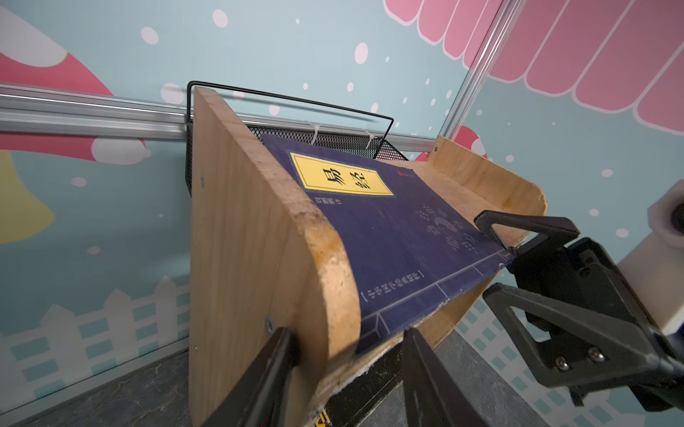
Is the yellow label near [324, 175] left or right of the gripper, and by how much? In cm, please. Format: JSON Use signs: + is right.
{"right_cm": -1.4}
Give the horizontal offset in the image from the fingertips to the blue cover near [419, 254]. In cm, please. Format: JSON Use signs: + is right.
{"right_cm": 4.9}
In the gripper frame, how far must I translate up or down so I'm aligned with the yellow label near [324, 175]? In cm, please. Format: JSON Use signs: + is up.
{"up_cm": 3.0}
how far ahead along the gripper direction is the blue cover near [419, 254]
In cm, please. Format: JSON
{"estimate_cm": 6.5}
